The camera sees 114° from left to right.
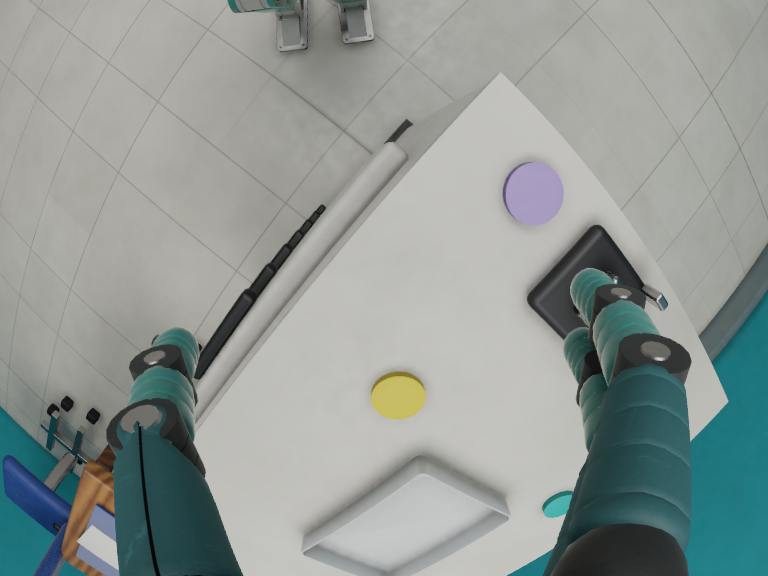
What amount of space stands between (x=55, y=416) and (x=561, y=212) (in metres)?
2.20

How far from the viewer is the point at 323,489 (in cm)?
38.3

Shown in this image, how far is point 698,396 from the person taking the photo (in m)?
0.36

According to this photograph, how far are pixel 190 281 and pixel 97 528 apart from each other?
91.8cm

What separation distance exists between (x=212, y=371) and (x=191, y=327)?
3.611ft

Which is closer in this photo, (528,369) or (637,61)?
(528,369)

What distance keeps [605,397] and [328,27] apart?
1266 millimetres

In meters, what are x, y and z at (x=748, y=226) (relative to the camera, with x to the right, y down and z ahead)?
(1.727, -0.291, 1.231)

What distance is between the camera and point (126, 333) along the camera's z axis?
4.477ft

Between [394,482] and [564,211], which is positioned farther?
[394,482]

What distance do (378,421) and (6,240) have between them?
2004 mm

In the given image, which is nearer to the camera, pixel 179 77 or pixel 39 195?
pixel 179 77

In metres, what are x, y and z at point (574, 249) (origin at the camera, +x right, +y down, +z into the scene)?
(0.151, -0.030, 0.279)

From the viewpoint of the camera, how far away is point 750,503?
798mm

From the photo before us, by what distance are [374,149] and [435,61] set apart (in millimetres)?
345

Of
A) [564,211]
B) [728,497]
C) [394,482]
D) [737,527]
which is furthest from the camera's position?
[728,497]

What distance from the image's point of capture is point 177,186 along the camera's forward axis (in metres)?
1.17

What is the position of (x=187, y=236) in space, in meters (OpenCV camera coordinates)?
(-0.691, -0.181, 1.229)

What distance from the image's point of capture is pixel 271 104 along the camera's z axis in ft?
3.56

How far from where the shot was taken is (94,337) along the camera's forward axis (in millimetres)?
1372

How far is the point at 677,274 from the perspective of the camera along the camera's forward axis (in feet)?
4.30

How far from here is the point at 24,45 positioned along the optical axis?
0.89 metres

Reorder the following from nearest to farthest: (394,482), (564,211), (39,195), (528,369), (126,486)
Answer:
(126,486) < (564,211) < (528,369) < (394,482) < (39,195)
